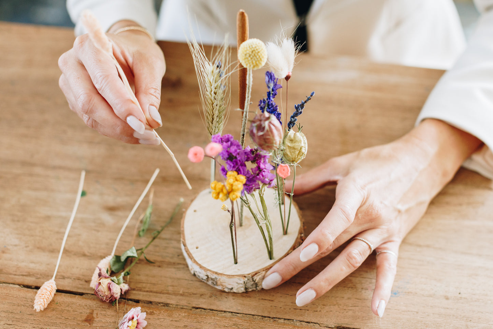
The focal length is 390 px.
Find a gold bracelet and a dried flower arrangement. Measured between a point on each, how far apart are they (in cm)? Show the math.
Gold bracelet: at (135, 28), depth ≈ 46.0 cm
Dried flower arrangement: at (264, 137), depth ≈ 24.8 cm
Difference across the image ≈ 20.3 cm
Depth difference = 46.0 − 24.8 = 21.2 cm
Total distance = √(difference across the image² + depth difference²) = √(20.3² + 21.2²) = 29.4 cm
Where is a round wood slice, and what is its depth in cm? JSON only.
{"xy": [249, 237], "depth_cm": 35.1}
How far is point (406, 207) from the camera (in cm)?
38.1
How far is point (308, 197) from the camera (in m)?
0.417
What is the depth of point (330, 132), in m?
0.478
